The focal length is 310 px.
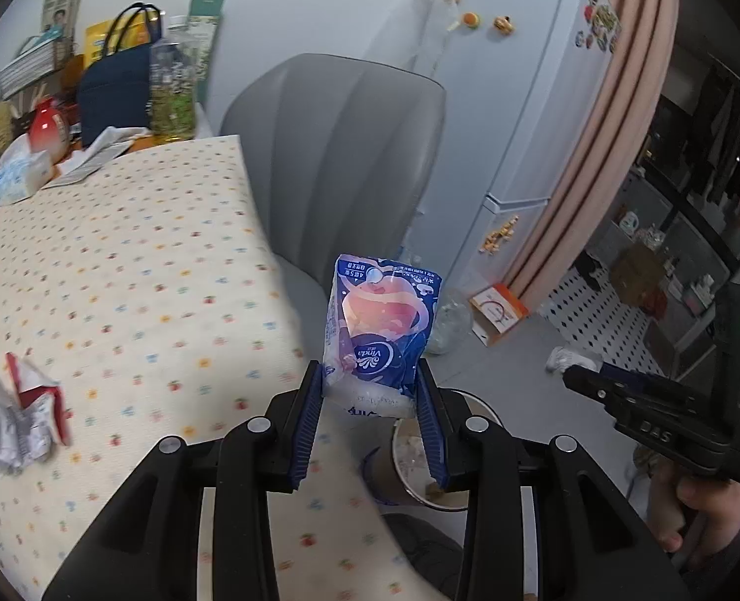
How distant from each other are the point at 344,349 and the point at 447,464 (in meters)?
0.066

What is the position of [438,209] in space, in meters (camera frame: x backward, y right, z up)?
(-1.050, 0.247, 0.327)

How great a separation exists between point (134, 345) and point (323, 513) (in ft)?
0.542

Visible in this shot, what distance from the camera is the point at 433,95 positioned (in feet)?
1.324

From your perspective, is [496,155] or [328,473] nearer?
[328,473]

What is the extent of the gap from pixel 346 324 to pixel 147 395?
0.140m

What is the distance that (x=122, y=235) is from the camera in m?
0.226

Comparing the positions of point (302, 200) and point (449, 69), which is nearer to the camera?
point (302, 200)

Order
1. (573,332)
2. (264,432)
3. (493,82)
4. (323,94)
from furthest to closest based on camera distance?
(573,332), (493,82), (323,94), (264,432)

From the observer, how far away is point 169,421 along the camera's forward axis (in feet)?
0.465

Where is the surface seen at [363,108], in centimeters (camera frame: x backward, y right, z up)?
(-47.4, -1.1, 34.9)

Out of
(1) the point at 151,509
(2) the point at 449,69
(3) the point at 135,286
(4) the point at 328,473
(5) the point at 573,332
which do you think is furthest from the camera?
(5) the point at 573,332

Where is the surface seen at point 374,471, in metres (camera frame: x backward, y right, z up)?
(-0.653, 0.011, -0.414)

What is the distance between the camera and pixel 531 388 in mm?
1133

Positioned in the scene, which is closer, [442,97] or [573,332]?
[442,97]

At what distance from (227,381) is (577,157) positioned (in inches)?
51.43

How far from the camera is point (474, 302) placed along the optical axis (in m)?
1.232

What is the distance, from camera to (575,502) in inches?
1.77

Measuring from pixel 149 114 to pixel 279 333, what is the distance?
20.89 inches

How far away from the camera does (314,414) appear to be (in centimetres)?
10.2

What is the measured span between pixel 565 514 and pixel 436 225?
1107mm

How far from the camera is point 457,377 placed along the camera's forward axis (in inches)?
43.43

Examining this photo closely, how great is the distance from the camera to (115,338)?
162 mm
